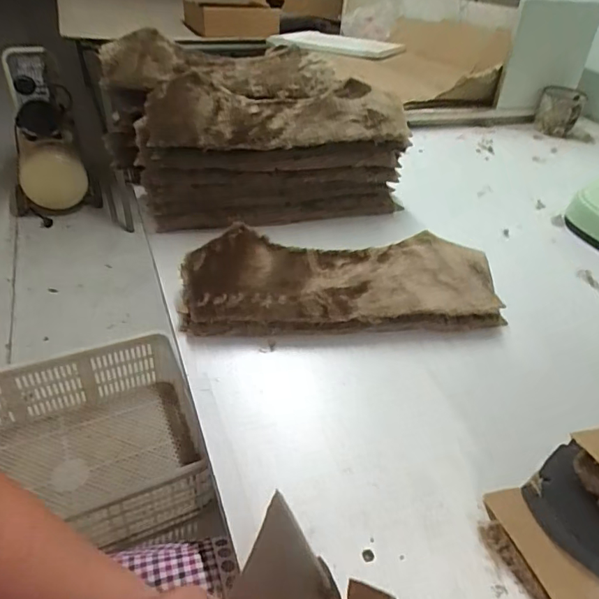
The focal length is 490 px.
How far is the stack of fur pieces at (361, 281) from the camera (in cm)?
55.8
